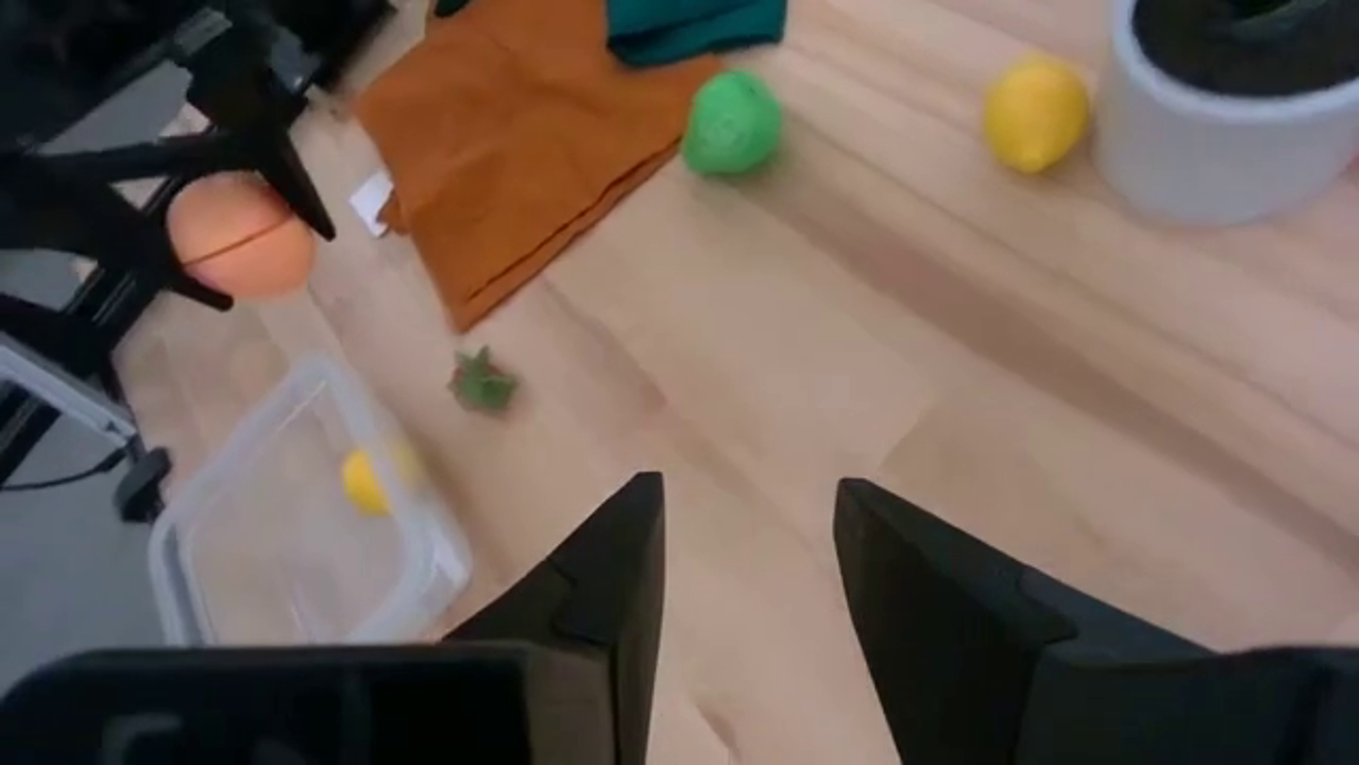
Operator: With x increasing toward the image's left edge, which of the green fruit near (733, 130) or the yellow lemon near (1035, 98) has the larger x?
A: the yellow lemon
B: the green fruit
Robot: B: the green fruit
Operator: Tracing a straight line with your finger from the yellow lemon near (1035, 98) toward the green fruit near (733, 130), do you move left or right?
A: right
B: left
Robot: B: left
